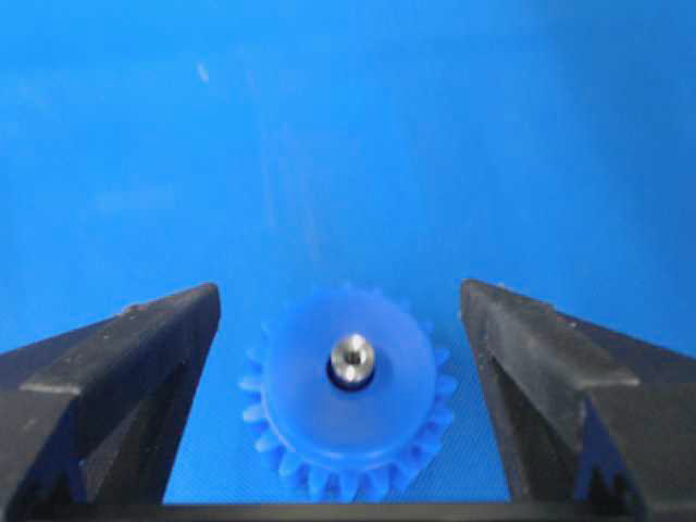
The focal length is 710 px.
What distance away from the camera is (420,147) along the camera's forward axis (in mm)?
275

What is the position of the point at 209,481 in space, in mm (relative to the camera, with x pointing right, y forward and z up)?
(-42, 221, -66)

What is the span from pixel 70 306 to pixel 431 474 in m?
0.13

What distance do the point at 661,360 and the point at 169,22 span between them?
0.26 metres

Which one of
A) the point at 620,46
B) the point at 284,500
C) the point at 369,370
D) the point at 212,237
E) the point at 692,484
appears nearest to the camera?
the point at 692,484

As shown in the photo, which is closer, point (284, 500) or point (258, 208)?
point (284, 500)

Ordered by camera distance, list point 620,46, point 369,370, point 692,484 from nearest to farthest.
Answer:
point 692,484, point 369,370, point 620,46

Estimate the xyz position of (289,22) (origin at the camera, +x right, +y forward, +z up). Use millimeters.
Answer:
(-23, 297, 105)

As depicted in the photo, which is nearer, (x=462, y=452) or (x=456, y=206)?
(x=462, y=452)

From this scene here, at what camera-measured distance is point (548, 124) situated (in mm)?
281

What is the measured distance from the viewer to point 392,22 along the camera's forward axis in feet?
0.98

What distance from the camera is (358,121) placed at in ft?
0.91

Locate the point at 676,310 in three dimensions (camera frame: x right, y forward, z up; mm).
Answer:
(118, 251, -14)

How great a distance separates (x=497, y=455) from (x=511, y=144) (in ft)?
0.40

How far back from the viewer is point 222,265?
0.823 feet

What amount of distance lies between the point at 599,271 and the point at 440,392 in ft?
0.31

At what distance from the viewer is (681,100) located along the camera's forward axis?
0.29 metres

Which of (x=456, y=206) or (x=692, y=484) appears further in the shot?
(x=456, y=206)

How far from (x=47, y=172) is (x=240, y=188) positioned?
72 mm

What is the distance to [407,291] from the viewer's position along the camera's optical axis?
250 millimetres

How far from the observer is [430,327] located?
0.23m

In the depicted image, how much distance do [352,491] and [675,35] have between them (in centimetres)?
23.9

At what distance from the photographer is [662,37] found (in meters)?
0.30
